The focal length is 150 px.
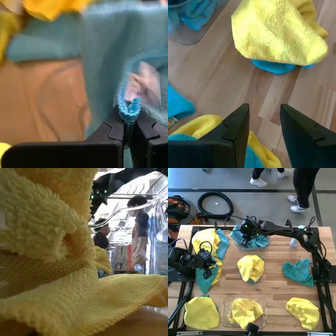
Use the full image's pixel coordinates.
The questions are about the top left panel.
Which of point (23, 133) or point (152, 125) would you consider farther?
point (23, 133)

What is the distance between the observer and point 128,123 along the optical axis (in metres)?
0.077

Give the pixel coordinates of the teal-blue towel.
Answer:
[129,107]

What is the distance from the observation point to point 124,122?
0.075 m

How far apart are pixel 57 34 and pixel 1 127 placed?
16.8cm

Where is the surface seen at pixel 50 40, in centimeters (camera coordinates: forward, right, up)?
(26.8, -5.4, 7.2)

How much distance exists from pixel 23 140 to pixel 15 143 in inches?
0.46

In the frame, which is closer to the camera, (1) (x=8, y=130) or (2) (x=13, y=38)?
(1) (x=8, y=130)

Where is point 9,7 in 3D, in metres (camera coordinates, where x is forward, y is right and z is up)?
(0.233, -0.101, 0.107)

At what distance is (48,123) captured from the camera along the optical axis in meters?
0.241

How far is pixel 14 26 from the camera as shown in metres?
0.276

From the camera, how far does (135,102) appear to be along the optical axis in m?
0.089

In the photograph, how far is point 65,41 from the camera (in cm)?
26.4

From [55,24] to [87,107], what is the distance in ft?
0.496

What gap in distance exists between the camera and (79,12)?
25.5cm

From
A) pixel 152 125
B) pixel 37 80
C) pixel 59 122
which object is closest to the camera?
pixel 152 125

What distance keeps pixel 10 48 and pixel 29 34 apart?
1.41 inches

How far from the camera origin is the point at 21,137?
0.241 meters
